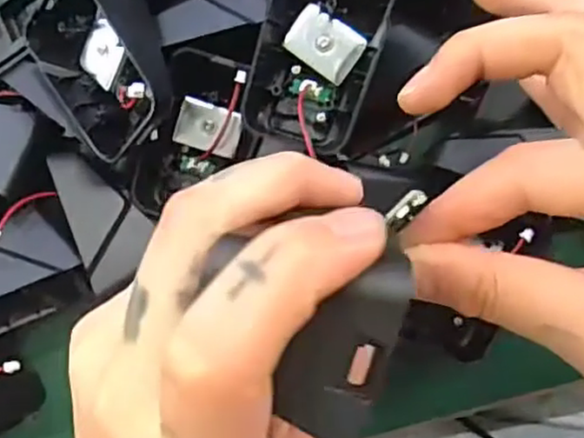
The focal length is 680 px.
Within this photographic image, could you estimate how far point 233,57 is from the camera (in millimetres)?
270

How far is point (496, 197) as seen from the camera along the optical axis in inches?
7.12

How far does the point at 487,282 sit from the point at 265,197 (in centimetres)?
6.6

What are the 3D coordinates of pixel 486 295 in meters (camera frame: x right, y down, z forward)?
(0.050, 0.019, 0.180)

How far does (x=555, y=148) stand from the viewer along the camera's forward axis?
0.18 metres

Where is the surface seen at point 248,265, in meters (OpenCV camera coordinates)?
(-0.008, 0.008, 0.120)

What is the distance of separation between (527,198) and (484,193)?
1.1 centimetres

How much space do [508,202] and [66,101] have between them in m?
0.17

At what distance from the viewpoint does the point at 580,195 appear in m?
0.17

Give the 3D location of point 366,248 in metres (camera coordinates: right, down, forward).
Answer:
(0.014, 0.005, 0.129)

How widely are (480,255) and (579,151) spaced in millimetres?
36

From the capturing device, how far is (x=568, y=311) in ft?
0.56

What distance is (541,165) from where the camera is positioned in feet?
0.58

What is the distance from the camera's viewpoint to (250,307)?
0.12 metres

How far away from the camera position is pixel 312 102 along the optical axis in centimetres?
26.1

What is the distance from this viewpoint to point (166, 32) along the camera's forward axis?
0.27m
